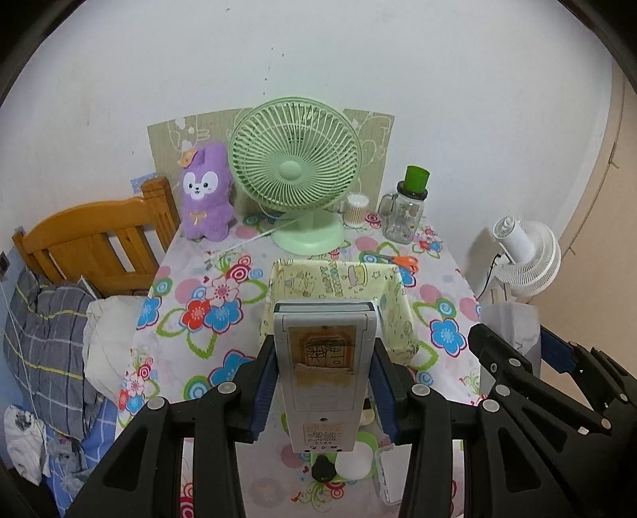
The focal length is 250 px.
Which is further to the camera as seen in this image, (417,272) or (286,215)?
(286,215)

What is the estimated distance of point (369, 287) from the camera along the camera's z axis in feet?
1.339

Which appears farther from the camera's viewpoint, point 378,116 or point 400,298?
point 378,116

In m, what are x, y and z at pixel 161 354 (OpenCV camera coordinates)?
(-0.277, 0.130, 0.342)

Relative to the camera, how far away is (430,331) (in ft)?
1.357

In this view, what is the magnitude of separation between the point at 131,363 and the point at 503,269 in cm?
105.4

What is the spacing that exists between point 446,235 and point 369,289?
0.544 m

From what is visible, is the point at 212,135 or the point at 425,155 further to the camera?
the point at 425,155

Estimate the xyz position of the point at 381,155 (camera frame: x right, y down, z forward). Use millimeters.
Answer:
(152, -313, 555)

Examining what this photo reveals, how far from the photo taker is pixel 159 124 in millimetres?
398

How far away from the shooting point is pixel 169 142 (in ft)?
1.444

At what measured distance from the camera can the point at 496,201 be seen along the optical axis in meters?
0.680

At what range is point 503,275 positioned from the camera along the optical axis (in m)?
0.680

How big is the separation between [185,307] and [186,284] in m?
0.062

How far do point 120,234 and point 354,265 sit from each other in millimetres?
698

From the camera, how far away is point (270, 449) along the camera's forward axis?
26.8cm

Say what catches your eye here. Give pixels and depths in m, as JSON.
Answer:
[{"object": "grey gadget", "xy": [323, 371], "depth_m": 0.108}]

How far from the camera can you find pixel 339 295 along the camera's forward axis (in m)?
0.421
